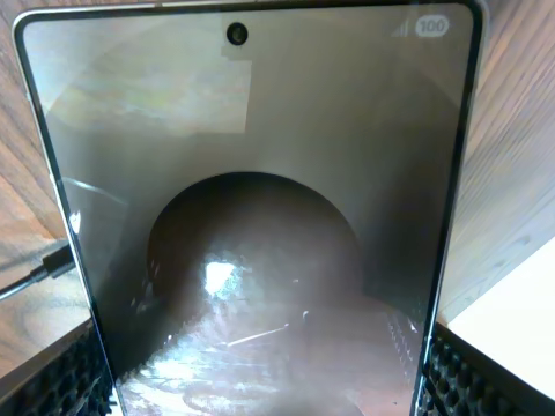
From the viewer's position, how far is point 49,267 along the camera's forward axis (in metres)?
0.178

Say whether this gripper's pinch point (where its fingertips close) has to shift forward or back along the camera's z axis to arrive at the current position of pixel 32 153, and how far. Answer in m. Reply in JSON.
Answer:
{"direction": "forward", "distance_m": 0.040}

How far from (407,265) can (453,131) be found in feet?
0.094

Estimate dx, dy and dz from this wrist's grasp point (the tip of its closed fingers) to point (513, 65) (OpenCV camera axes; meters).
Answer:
(0.120, -0.105, 0.092)

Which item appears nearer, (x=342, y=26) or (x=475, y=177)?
(x=342, y=26)

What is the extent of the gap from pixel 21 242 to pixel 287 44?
0.166 meters

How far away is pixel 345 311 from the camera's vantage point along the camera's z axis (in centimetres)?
8.4

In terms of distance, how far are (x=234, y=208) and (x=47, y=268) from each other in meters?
0.147

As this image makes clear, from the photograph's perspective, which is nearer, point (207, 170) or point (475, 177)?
point (207, 170)

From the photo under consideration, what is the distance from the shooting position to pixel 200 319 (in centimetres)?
8.5

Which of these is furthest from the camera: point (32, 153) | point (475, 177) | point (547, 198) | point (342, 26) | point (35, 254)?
point (547, 198)

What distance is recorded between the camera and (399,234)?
0.078 m

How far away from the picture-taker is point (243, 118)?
71 mm

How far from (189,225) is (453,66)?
2.31 inches

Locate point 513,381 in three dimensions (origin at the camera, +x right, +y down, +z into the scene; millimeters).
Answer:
(40, 30, 64)

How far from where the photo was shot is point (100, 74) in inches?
2.70

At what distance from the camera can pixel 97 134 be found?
0.072 meters

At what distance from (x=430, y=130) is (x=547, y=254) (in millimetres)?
659

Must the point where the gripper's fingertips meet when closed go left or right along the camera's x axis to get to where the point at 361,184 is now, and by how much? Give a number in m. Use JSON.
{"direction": "right", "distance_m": 0.019}

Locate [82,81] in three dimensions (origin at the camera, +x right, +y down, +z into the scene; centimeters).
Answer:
(-3.6, -2.4, 6.9)

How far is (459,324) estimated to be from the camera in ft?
3.076

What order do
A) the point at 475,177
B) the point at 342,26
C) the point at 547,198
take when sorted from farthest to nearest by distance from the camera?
the point at 547,198 > the point at 475,177 > the point at 342,26

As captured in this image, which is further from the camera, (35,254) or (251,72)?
(35,254)

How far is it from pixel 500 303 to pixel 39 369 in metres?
0.858

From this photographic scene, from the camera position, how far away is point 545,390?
0.706m

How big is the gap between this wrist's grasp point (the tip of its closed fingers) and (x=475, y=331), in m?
0.945

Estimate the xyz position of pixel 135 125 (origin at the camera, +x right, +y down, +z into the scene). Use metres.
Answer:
(-0.027, -0.016, 0.072)
